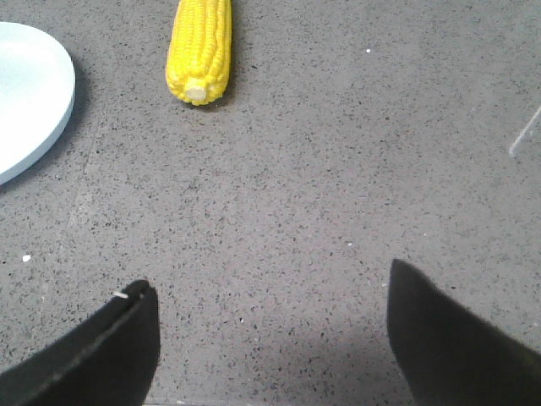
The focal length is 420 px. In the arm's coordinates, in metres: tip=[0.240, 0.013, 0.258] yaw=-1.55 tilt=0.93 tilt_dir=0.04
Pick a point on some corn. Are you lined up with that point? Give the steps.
Corn: pixel (199, 46)
Going straight down, the gripper lands at: (285, 388)
Gap right in the image ≈ -0.058 m
Gap up in the image ≈ 0.234 m
Image right, in the arm's axes = (cos(yaw), sin(yaw)) = (cos(-1.55), sin(-1.55)) = (0.021, -1.000)
Image up, in the arm's axes = (-sin(yaw), cos(yaw)) = (1.000, 0.021)
Move = gap right * image right + gap up * image up = -0.058 * (0.021, -1.000) + 0.234 * (1.000, 0.021) = (0.233, 0.063) m
New position = tip + move = (0.240, 0.013) + (0.233, 0.063) = (0.473, 0.076) m
Length of the move = sqrt(0.233^2 + 0.063^2) = 0.241 m
Lined up (within 0.02 m)? 0.241 >= 0.02, so no
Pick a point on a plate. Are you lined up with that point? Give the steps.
Plate: pixel (36, 65)
Going straight down, the gripper lands at: (285, 388)
Gap right in the image ≈ -0.211 m
Gap up in the image ≈ 0.259 m
Image right, in the arm's axes = (cos(yaw), sin(yaw)) = (cos(-1.55), sin(-1.55)) = (0.021, -1.000)
Image up, in the arm's axes = (-sin(yaw), cos(yaw)) = (1.000, 0.021)
Move = gap right * image right + gap up * image up = -0.211 * (0.021, -1.000) + 0.259 * (1.000, 0.021) = (0.255, 0.216) m
New position = tip + move = (0.240, 0.013) + (0.255, 0.216) = (0.495, 0.229) m
Length of the move = sqrt(0.255^2 + 0.216^2) = 0.334 m
Lined up (within 0.02 m)? 0.334 >= 0.02, so no
